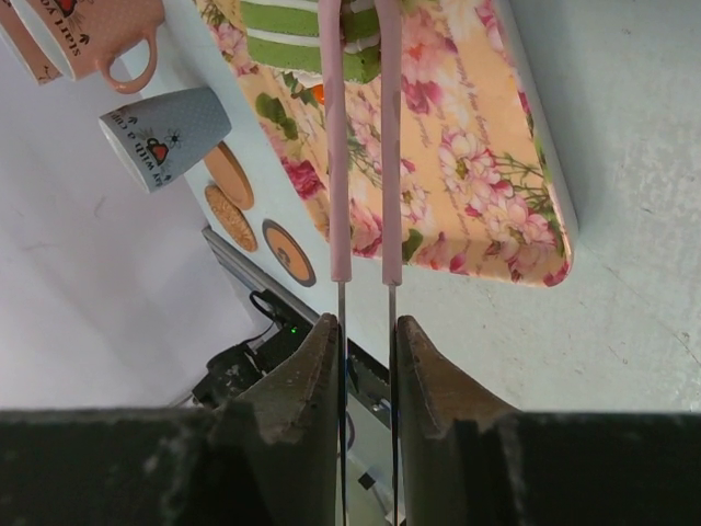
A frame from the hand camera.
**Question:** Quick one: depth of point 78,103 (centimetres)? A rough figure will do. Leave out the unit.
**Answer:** 64

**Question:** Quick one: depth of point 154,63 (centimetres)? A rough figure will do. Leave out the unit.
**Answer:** 38

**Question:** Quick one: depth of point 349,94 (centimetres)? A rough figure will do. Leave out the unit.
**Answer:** 24

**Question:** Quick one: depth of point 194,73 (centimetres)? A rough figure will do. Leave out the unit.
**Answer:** 41

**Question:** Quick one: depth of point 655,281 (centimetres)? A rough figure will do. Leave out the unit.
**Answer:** 17

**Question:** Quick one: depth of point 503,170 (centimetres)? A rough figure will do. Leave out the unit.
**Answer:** 19

